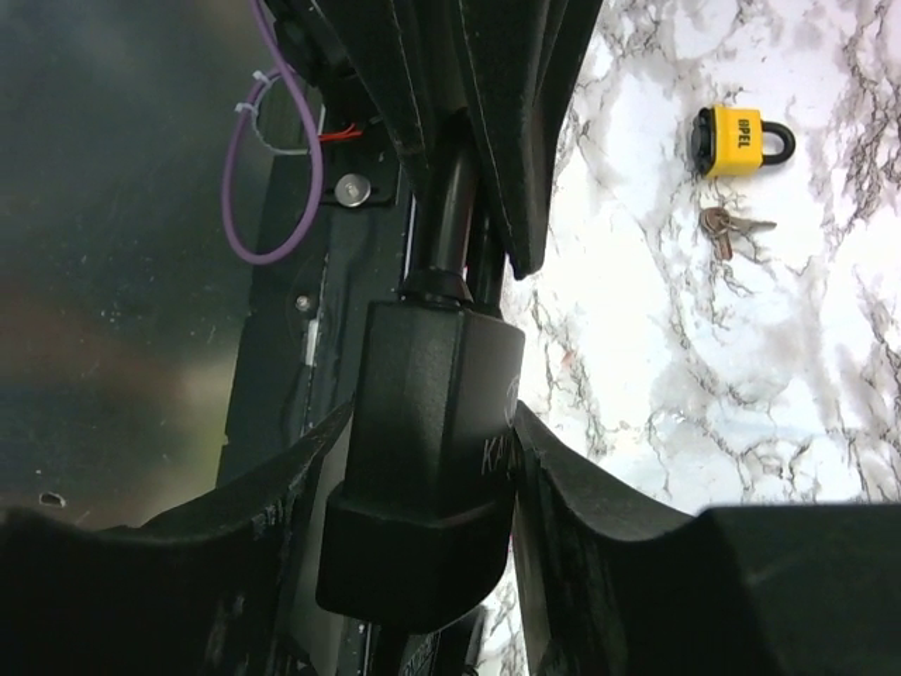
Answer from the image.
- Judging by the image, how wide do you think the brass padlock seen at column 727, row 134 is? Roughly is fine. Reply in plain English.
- For the brass padlock seen at column 727, row 134, the width is 5 cm.
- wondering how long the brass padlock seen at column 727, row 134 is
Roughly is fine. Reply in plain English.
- Judging from the image, the brass padlock seen at column 727, row 134 is about 7 cm long.
